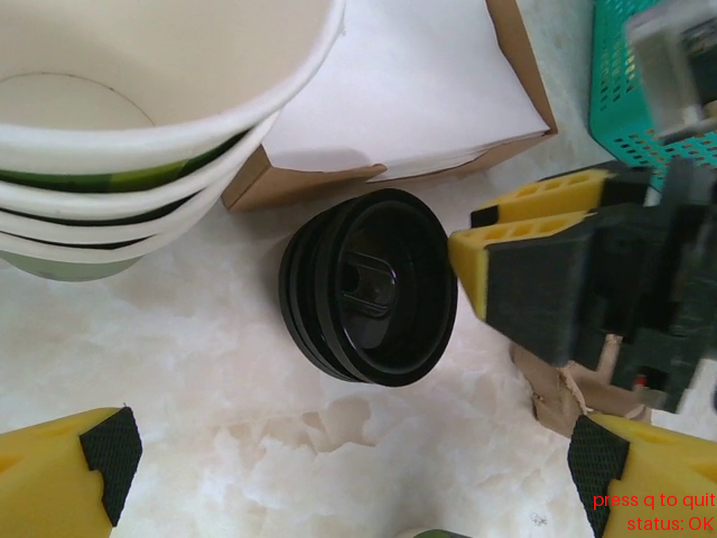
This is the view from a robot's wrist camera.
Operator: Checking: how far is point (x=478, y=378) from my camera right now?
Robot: Approximately 28.3 cm
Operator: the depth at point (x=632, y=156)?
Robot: Approximately 41.1 cm
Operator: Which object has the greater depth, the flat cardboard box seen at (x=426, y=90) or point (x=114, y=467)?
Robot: The flat cardboard box seen at (x=426, y=90)
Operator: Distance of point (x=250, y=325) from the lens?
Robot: Approximately 21.5 cm
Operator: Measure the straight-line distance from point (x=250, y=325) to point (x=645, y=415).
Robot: Approximately 26.6 cm
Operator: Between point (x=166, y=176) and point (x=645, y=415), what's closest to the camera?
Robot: Point (x=166, y=176)
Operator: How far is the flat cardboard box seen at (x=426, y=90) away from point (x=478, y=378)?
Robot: Approximately 17.9 cm
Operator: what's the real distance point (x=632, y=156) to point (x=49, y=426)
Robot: Approximately 48.1 cm
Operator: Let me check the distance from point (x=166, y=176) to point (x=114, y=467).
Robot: Approximately 5.9 cm
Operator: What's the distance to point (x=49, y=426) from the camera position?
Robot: Approximately 8.2 cm
